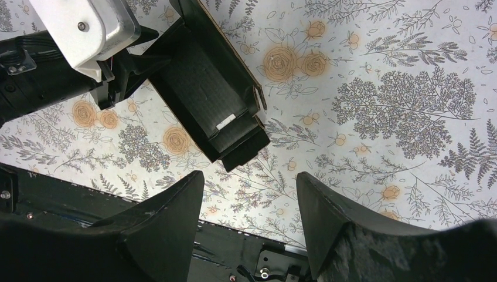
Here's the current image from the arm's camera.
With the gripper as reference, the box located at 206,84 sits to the left.
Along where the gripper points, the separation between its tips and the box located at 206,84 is 18.8cm.
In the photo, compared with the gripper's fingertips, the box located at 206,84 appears higher.
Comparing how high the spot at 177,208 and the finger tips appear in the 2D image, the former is lower.
